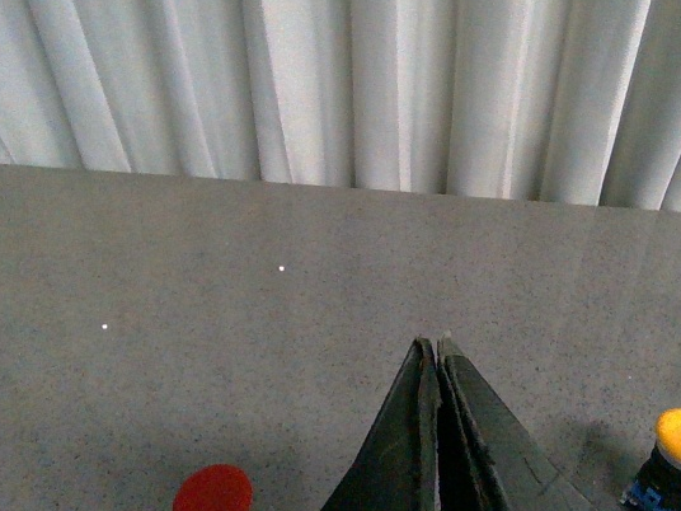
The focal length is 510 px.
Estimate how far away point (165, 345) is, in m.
0.45
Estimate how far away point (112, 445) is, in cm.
35.6
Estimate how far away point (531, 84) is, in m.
0.63
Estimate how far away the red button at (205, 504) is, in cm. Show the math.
Real size ≈ 3.5 cm
Edges: (173, 504), (250, 504)
Size in the image = 250 - 173 = 77 px
Distance from the camera = focal length * real size / size in the image = 510 * 3.5 / 77 = 23.2 cm
